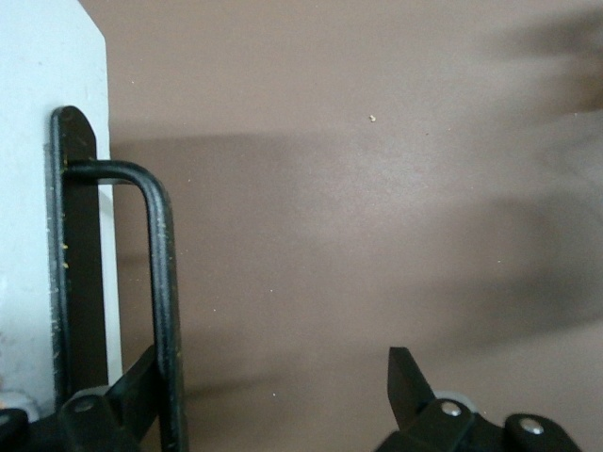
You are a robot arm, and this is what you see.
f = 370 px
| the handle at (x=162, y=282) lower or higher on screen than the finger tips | Higher |
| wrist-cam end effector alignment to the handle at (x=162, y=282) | Left 4.0cm, up 4.6cm |
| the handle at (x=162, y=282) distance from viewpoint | 13.0cm |
